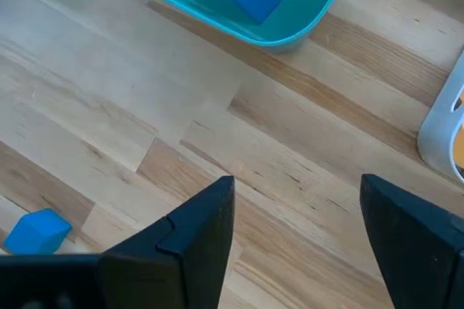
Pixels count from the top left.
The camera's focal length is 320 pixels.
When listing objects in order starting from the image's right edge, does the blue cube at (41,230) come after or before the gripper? after
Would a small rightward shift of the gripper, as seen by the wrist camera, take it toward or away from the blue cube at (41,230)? away from
